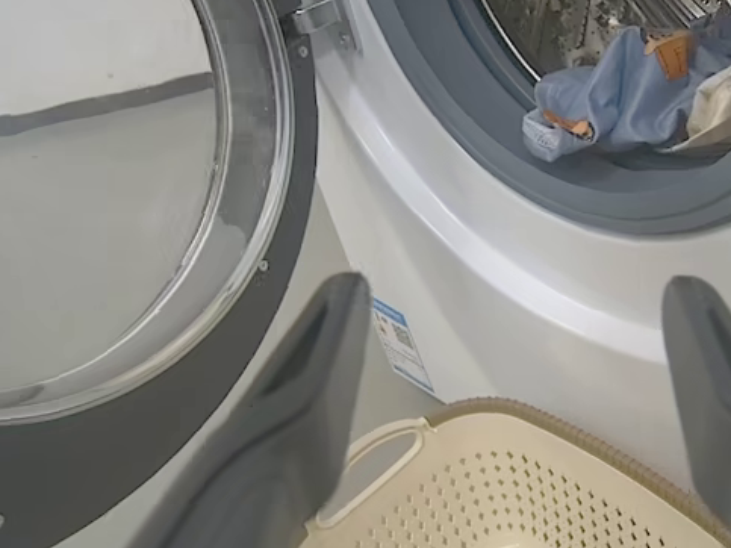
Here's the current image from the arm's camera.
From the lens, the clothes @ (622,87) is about 41 centimeters away.
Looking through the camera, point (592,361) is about 46 centimeters away.
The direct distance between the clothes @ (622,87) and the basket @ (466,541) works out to 37 centimeters.
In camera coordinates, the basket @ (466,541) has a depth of 59 centimeters.
